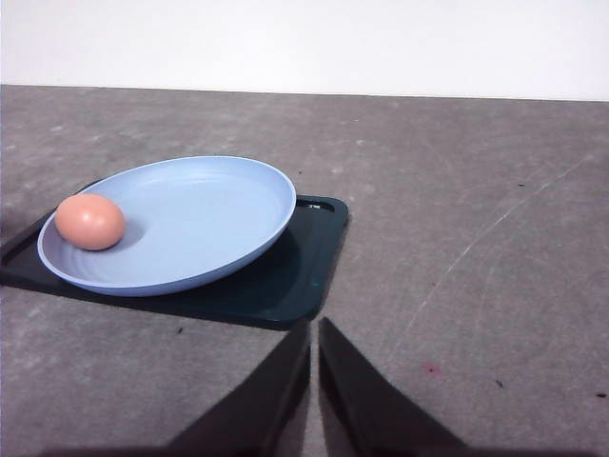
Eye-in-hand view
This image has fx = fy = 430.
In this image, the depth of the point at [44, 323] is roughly 29.0 centimeters.
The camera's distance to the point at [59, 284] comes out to 31.4 centimeters.
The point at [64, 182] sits 46.5 centimeters from the camera.
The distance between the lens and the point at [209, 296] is 30.0 centimeters.
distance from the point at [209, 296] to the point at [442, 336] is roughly 15.7 centimeters
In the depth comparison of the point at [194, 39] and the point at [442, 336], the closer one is the point at [442, 336].
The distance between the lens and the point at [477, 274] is 32.1 centimeters.
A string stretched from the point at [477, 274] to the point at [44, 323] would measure 30.5 centimeters.
